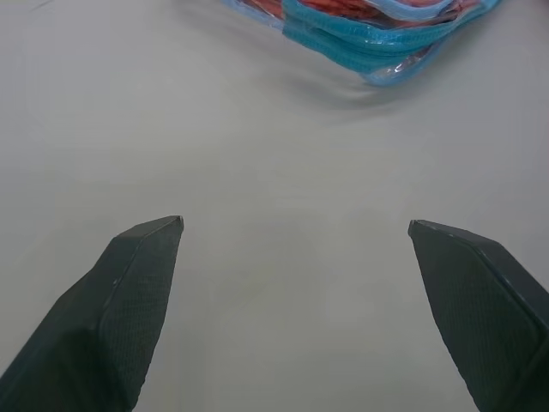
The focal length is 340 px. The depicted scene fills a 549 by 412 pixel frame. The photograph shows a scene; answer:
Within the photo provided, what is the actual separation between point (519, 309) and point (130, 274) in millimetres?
71

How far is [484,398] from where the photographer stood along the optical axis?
0.215 ft

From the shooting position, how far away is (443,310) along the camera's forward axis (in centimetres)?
8.1

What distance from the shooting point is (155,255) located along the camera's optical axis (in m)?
0.079

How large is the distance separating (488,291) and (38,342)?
0.082 meters

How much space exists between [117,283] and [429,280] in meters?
0.075

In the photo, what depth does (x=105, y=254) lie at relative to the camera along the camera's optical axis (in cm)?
6.9

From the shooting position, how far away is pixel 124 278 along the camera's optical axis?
6.3 cm

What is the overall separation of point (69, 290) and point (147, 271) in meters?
0.015

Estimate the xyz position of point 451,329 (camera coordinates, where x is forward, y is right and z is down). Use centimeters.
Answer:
(7.7, 4.1, 2.8)

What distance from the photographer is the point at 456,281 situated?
0.076 metres

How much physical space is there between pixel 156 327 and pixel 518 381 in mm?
73

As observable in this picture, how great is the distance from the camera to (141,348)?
69 millimetres

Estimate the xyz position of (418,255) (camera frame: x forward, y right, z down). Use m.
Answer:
(0.096, 0.041, 0.014)

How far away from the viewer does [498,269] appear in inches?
2.57

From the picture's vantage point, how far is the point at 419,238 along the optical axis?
97 millimetres

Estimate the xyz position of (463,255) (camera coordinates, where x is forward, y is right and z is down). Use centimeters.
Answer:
(7.4, 4.2, 1.1)
